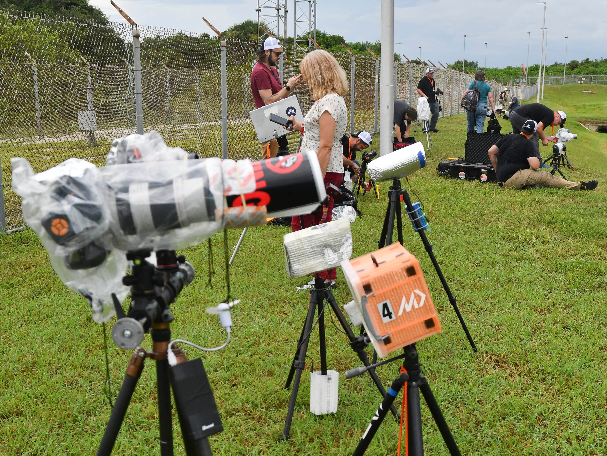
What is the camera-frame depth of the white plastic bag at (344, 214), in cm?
626.6
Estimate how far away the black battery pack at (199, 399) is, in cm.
143.2
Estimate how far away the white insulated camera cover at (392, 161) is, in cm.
322.9
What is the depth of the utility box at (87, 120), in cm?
667.6
